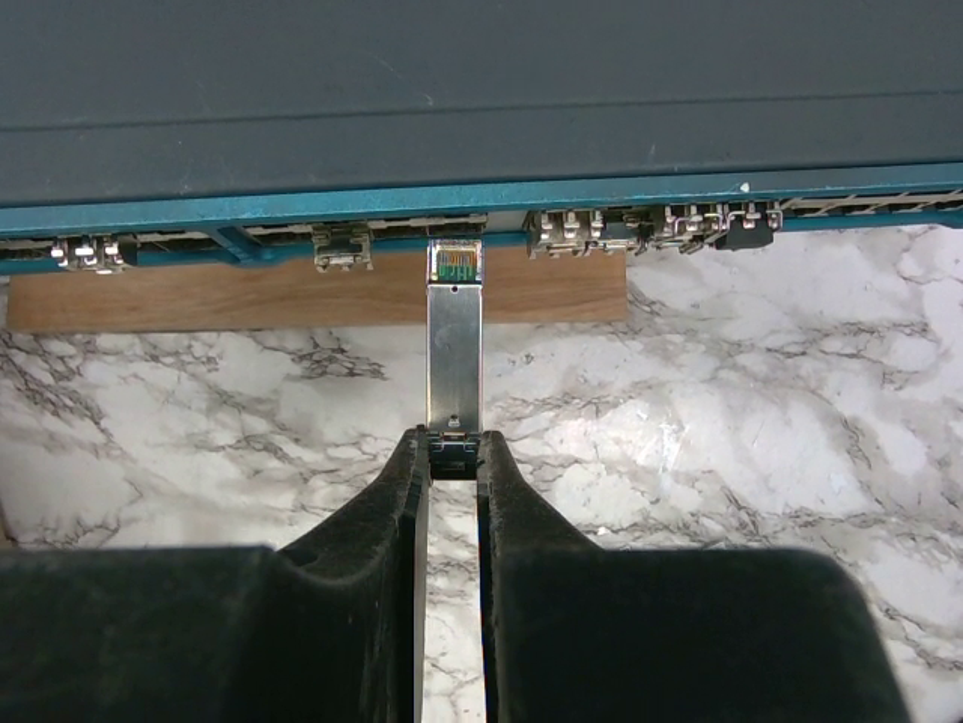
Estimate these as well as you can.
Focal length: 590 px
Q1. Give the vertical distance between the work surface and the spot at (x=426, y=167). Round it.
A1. approximately 31 centimetres

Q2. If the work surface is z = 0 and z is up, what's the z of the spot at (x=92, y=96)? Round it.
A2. approximately 31 centimetres

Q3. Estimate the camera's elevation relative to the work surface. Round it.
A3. approximately 43 centimetres

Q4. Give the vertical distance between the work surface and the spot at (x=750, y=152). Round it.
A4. approximately 31 centimetres

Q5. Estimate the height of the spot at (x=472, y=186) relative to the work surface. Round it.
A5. approximately 31 centimetres

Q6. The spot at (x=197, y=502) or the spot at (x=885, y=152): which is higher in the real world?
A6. the spot at (x=885, y=152)

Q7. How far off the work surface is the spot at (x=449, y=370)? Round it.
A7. approximately 28 centimetres

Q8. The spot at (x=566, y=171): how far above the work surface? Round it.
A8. approximately 31 centimetres

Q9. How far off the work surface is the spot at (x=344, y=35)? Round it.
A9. approximately 31 centimetres

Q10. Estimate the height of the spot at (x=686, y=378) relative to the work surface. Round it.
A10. approximately 0 centimetres

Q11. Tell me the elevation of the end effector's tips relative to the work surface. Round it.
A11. approximately 28 centimetres

